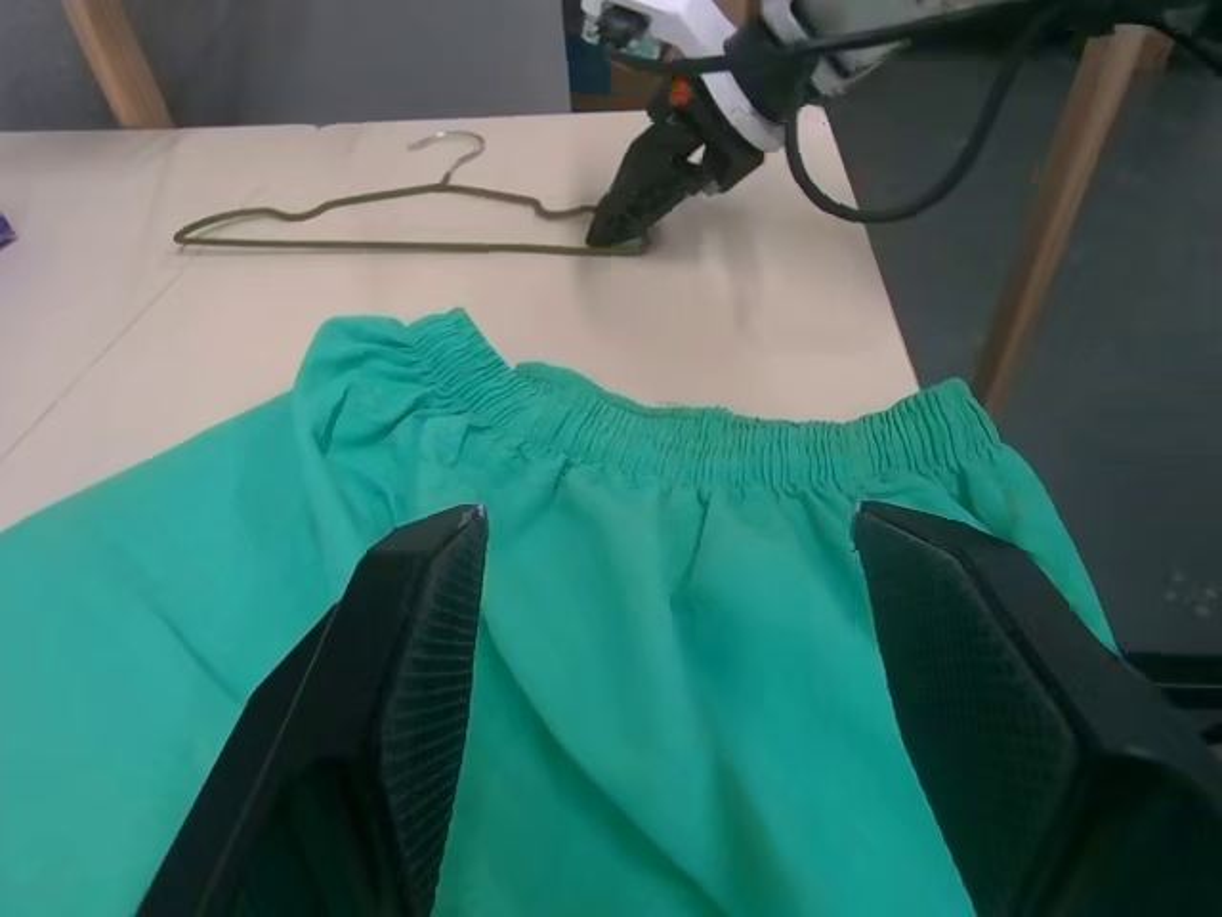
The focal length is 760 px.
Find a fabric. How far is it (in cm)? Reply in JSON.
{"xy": [684, 749], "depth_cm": 16.9}
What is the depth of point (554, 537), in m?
0.237
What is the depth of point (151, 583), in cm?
24.0
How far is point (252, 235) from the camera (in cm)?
44.1
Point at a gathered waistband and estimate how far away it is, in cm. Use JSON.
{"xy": [701, 447], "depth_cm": 26.8}
